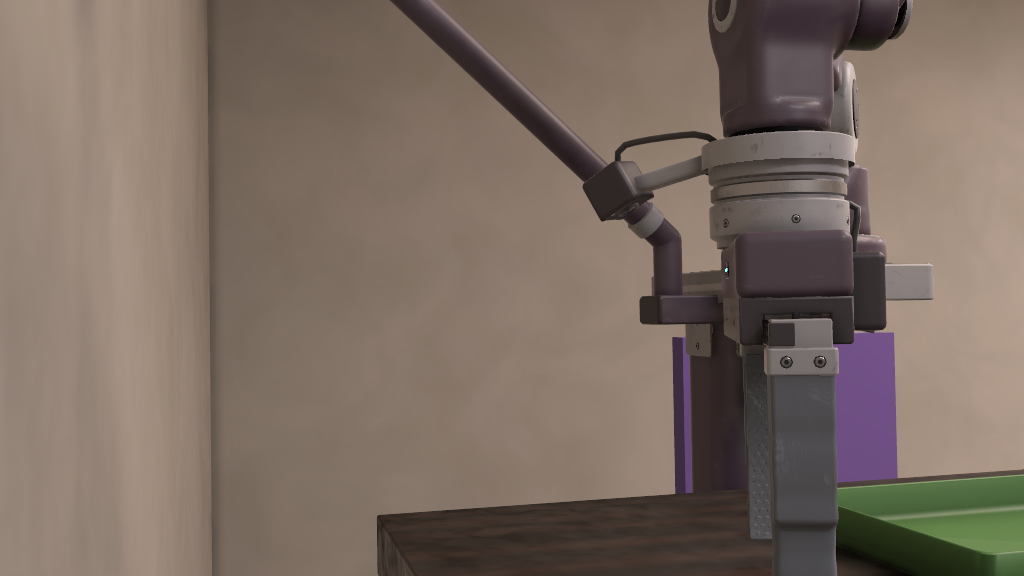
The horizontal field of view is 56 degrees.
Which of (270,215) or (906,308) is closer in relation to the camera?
(270,215)

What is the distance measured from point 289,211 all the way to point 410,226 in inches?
15.55

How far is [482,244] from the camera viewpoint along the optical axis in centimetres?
328.4

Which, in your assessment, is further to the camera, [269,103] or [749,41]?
[269,103]

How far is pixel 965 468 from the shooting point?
12.361ft

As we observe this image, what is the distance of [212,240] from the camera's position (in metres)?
3.05

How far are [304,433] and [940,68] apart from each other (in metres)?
2.78

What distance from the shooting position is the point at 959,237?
12.430 feet

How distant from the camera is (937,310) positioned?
12.313 feet

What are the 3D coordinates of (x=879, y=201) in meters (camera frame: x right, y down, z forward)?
(1.404, -0.331, 3.698)

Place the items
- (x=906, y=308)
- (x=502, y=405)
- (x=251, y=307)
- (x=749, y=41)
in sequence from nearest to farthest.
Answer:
1. (x=749, y=41)
2. (x=251, y=307)
3. (x=502, y=405)
4. (x=906, y=308)

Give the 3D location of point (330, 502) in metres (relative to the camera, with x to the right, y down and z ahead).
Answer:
(-0.587, 0.693, 3.128)

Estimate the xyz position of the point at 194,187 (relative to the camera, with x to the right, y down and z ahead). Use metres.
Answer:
(-0.734, -0.232, 2.237)

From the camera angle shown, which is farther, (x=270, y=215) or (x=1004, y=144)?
(x=1004, y=144)

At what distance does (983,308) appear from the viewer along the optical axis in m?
3.81

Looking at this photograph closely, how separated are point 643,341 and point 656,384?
6.32 inches

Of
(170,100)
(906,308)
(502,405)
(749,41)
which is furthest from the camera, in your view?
(906,308)

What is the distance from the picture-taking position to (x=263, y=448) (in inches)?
121.17

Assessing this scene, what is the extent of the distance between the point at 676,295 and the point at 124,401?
545 mm

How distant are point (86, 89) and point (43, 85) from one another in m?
0.17

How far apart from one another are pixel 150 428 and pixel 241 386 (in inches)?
75.51

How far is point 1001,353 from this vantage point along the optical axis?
3826 millimetres

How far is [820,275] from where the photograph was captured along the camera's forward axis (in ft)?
1.32
